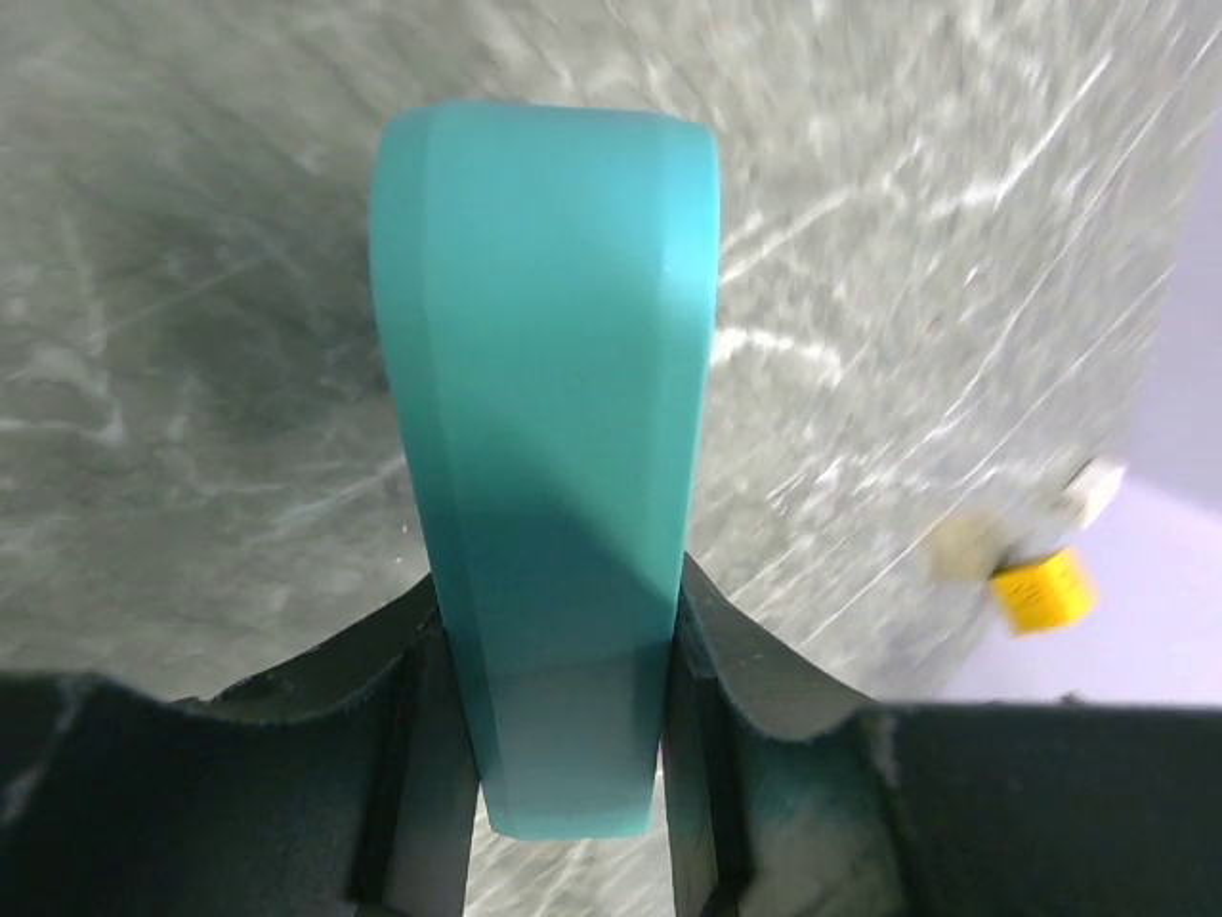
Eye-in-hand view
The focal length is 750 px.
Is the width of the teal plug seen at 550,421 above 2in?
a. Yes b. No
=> b. No
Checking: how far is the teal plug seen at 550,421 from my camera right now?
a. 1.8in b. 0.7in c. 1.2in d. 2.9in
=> d. 2.9in
